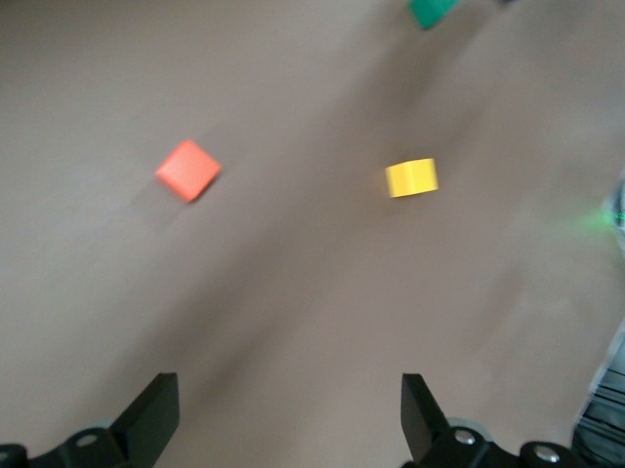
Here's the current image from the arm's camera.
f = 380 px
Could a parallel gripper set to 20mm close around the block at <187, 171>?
No.
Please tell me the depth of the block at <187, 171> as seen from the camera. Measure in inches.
I'd say 16.9in.
